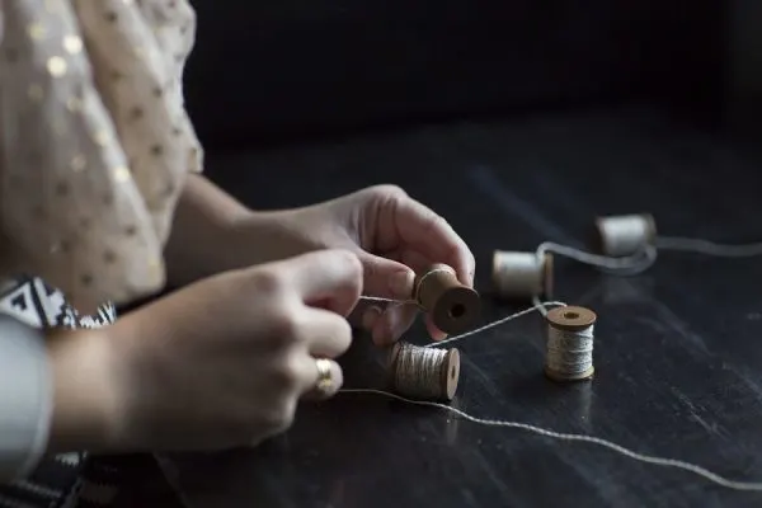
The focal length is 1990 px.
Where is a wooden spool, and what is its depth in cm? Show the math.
Position in the image: (570, 325)
Endpoints: (568, 381), (572, 306)
Size in the image = √((572 − 568)² + (381 − 306)²) = 75 px
Real size ≈ 3.6 cm
Depth = focal length × real size / size in the image = 1990 × 3.6 / 75 = 95.5 cm
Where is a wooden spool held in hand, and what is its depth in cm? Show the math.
Position in the image: (447, 300)
Endpoints: (424, 273), (470, 325)
Size in the image = √((470 − 424)² + (325 − 273)²) = 69 px
Real size ≈ 3.2 cm
Depth = focal length × real size / size in the image = 1990 × 3.2 / 69 = 92.3 cm
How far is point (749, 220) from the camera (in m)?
1.137
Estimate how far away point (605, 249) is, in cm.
109.2
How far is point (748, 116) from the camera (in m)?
1.298
